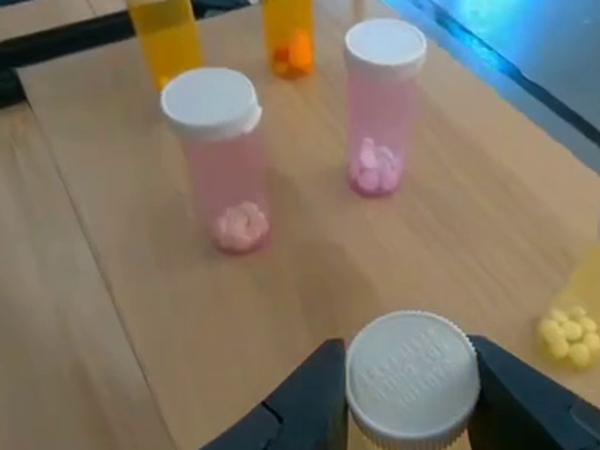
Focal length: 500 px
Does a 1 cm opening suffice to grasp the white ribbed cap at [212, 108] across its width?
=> no
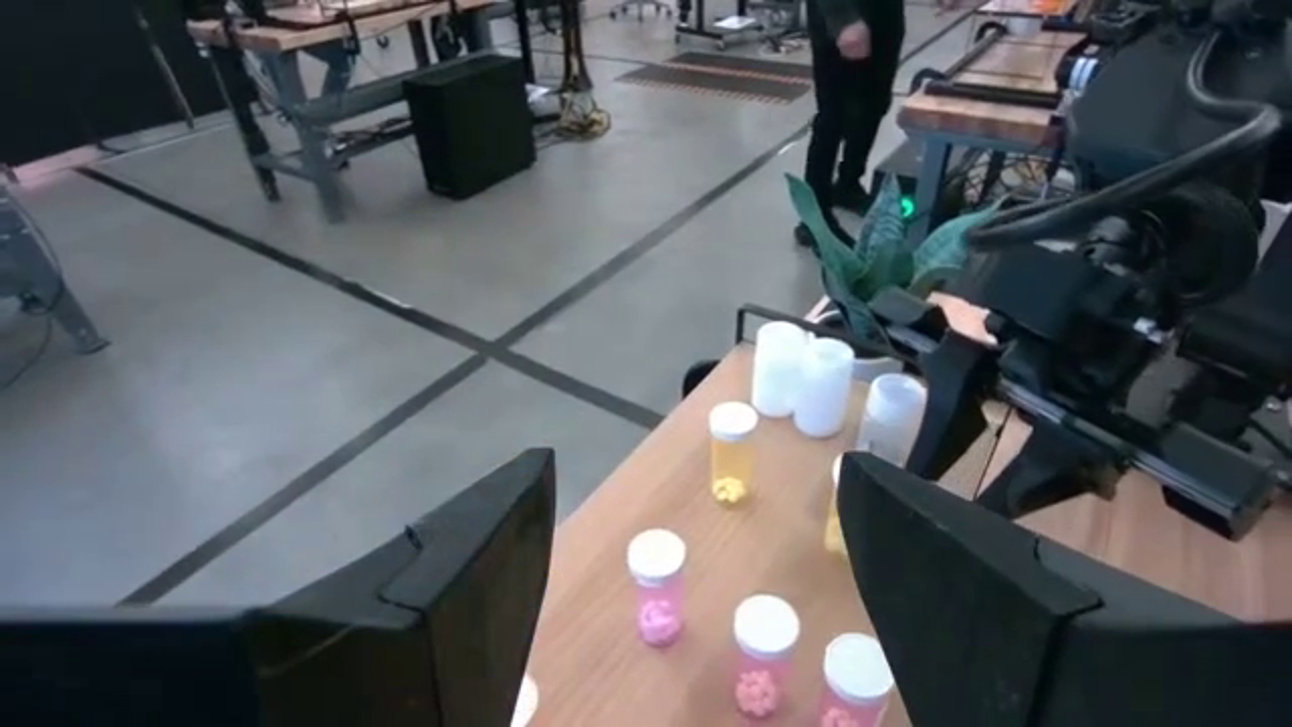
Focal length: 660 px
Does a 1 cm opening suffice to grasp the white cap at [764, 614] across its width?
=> no
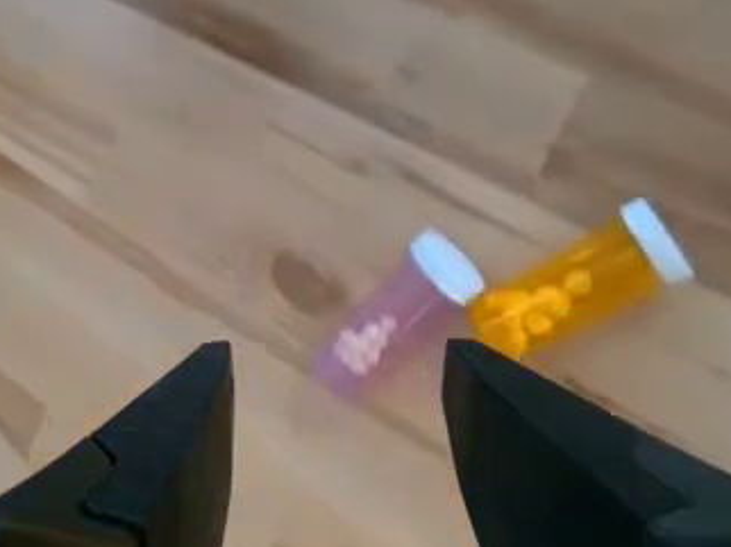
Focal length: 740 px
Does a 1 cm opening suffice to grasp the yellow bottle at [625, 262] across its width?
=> no
